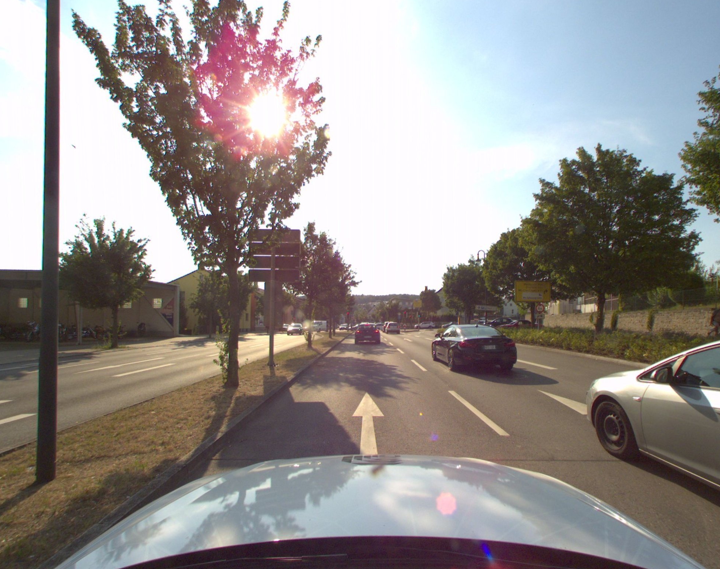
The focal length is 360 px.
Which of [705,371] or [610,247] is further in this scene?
[610,247]

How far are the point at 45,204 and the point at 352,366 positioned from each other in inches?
370

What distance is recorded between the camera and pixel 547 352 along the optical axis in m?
15.4

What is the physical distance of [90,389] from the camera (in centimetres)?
834

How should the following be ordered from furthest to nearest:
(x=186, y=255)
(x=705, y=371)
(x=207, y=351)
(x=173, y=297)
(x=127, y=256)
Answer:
(x=173, y=297) > (x=127, y=256) > (x=207, y=351) > (x=186, y=255) > (x=705, y=371)

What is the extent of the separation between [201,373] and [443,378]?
714cm

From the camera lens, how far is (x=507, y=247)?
2569 cm

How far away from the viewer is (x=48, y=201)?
11.2 ft

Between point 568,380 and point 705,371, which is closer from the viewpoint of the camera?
point 705,371

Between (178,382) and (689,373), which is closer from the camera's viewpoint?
(689,373)

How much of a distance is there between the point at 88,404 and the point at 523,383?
906 cm

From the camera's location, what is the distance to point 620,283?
55.3ft

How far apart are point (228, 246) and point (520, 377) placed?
766cm

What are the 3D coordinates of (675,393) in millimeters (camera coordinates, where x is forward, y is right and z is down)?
(3017, 2761, 949)

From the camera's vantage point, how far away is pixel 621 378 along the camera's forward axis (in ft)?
12.6

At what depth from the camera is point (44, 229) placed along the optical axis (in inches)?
135

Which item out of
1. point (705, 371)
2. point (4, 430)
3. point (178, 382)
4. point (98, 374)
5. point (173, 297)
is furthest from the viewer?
point (173, 297)

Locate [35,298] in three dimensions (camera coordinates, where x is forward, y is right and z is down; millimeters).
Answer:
(38414, -34205, 1657)

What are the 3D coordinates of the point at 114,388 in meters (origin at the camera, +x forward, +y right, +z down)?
(8.36, -5.79, 2.45)

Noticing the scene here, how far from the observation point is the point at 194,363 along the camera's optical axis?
13.6 metres

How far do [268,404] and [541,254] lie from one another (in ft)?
47.3

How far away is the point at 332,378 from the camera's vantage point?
9.28 m

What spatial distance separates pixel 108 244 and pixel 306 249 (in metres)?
12.4
